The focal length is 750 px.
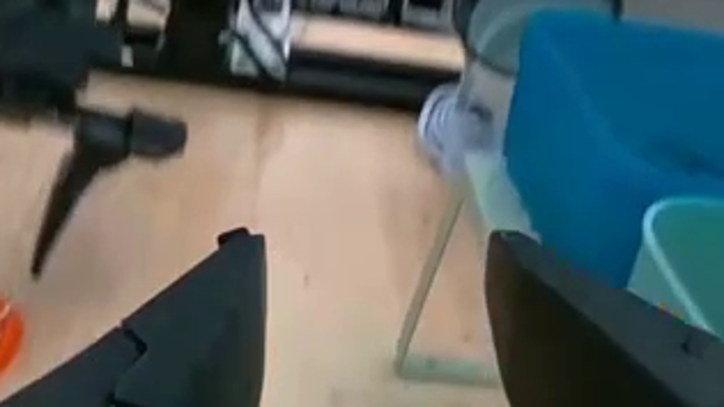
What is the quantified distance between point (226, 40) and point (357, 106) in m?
0.13

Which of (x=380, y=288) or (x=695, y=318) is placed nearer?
(x=695, y=318)

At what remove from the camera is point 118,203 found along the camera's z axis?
48.3 centimetres

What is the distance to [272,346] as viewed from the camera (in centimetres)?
41.6

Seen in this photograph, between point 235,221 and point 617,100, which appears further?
point 235,221

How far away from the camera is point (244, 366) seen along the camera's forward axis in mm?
88

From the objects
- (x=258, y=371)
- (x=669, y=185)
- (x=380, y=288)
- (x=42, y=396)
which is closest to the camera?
(x=42, y=396)

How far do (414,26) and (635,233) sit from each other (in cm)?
215.0

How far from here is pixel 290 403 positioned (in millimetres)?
389

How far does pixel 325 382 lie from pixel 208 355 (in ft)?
1.13

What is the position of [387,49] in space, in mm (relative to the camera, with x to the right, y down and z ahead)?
(23, -154, 730)

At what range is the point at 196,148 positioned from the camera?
1.809 ft

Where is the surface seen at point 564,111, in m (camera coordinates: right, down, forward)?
(0.075, -0.035, 0.282)

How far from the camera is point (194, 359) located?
67 mm

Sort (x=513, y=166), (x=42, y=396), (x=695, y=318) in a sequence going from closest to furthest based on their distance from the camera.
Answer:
(x=42, y=396), (x=695, y=318), (x=513, y=166)

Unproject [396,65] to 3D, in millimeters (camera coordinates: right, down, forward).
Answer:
(31, -131, 696)

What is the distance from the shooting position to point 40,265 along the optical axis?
390 millimetres

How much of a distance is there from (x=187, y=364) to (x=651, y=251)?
17.6cm

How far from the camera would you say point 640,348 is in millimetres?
73

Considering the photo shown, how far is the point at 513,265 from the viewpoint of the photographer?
0.316ft

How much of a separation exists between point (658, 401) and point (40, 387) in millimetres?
53

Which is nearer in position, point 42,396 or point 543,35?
point 42,396

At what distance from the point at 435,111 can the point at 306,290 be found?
0.768 ft
